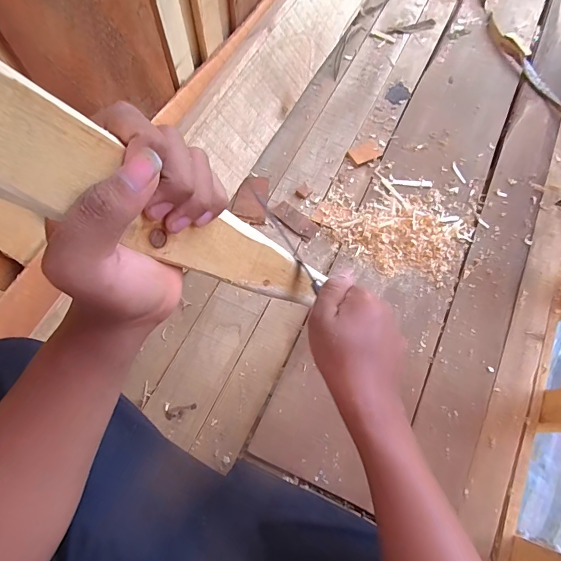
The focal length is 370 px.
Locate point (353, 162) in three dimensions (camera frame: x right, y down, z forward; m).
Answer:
(0.138, -0.223, 0.708)

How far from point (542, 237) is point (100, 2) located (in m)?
0.745

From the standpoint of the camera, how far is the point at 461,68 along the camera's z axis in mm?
819

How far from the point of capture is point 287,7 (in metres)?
0.725

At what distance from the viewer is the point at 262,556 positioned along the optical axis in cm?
38.6

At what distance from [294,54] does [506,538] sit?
864 millimetres

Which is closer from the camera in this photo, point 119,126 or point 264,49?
point 119,126

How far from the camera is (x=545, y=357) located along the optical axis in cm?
58.2

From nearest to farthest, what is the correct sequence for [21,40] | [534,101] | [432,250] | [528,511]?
[21,40]
[432,250]
[534,101]
[528,511]

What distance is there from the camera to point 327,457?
0.512 m

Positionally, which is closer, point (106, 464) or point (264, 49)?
point (106, 464)

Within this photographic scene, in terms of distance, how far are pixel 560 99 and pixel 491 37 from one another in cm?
21.8

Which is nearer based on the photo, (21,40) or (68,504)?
(68,504)

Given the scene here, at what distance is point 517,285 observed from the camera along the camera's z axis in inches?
24.12

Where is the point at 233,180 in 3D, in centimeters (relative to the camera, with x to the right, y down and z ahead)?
(-8.2, -17.6, 65.6)

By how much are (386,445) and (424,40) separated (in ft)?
2.991

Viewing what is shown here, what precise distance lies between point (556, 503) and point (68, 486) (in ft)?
3.728

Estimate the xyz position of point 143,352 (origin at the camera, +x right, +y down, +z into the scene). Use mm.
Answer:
(-205, 107, 559)

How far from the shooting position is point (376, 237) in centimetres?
63.1

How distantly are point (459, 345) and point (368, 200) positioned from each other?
0.944 feet

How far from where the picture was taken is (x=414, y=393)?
549mm

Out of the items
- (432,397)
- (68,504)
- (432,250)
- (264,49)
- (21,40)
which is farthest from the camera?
(264,49)

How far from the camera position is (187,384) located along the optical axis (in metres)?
0.544
